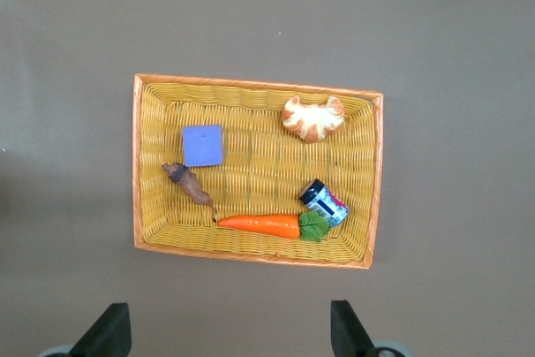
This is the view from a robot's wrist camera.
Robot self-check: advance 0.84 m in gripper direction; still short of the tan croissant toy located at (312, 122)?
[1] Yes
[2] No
2
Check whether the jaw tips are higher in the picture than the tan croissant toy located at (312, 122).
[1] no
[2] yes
1
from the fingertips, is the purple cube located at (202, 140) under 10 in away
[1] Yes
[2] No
2
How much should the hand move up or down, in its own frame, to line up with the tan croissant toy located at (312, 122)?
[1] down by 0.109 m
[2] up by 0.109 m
2
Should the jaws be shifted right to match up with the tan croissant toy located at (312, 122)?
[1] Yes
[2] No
1
